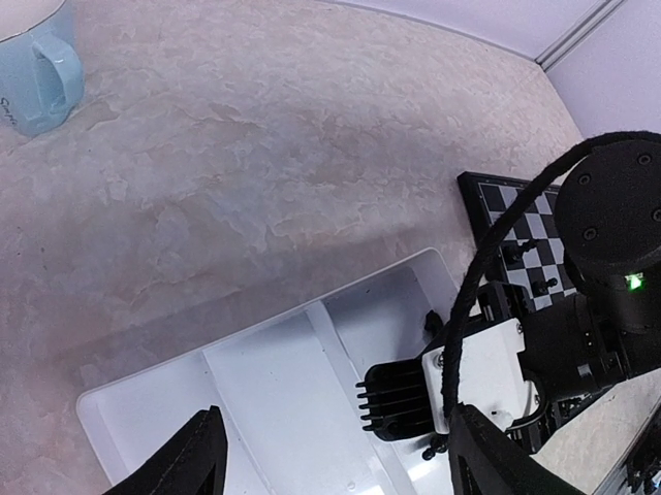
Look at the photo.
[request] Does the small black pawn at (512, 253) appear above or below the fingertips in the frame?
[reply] above
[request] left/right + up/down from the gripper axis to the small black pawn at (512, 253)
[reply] right: 17.9cm / down: 6.3cm
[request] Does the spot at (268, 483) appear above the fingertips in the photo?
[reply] no
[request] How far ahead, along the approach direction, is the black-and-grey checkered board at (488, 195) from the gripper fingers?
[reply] ~27.7cm
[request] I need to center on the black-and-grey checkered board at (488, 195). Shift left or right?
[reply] right
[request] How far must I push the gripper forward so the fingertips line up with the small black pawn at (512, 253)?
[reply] ~23.2cm
